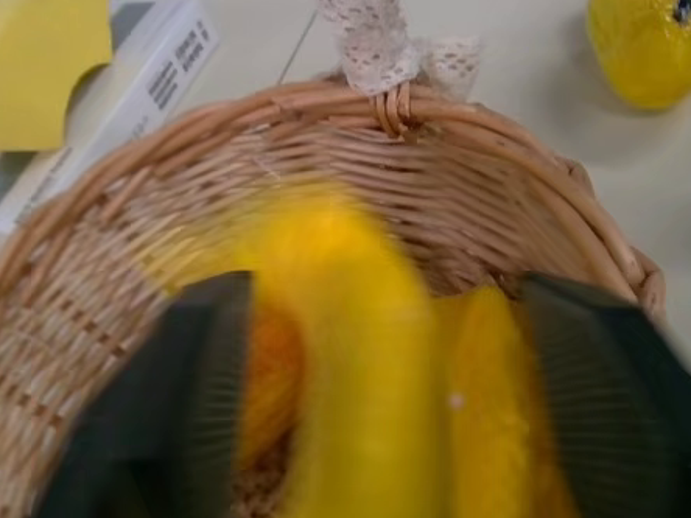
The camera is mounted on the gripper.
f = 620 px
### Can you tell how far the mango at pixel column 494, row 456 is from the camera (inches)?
4.5

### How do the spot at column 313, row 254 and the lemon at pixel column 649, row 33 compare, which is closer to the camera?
spot at column 313, row 254

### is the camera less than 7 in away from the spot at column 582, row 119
no

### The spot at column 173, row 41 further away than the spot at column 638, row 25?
yes

